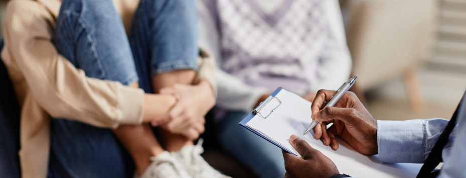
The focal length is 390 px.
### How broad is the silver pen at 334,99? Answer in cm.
~1.2 cm

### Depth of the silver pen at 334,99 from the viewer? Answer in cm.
~60.8 cm

